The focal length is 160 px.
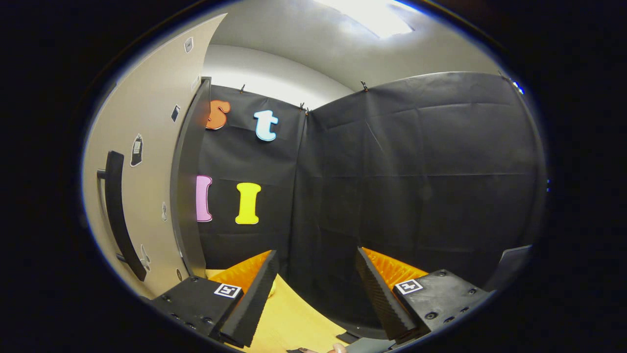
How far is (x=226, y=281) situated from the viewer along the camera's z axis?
73 millimetres

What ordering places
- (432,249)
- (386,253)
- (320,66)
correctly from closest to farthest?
(432,249), (386,253), (320,66)

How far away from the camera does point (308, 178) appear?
3.180 ft

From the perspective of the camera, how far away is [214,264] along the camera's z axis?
67.4 cm

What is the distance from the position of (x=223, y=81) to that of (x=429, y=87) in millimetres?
1369

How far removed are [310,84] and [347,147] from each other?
3.755ft

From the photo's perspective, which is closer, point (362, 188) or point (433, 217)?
point (433, 217)

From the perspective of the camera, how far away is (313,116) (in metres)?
1.044

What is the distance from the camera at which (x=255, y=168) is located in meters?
0.893

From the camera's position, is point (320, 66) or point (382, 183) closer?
point (382, 183)

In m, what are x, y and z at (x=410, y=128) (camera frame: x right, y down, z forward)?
(0.427, -0.261, 0.568)

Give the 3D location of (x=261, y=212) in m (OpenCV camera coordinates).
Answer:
(-0.323, 0.220, 0.891)

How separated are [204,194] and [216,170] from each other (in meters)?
0.166

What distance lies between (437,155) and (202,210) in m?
1.162

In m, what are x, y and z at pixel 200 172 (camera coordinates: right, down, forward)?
(-0.632, -0.048, 0.695)

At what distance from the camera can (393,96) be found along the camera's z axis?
631mm

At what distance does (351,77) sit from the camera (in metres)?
1.648

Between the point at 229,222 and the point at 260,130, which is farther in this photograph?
the point at 260,130

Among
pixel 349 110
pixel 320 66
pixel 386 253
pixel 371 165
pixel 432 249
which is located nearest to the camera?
pixel 432 249

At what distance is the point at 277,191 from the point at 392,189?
26.31 inches

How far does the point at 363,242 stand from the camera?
2.102 feet

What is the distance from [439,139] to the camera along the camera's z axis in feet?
1.548

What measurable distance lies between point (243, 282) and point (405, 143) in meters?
0.720
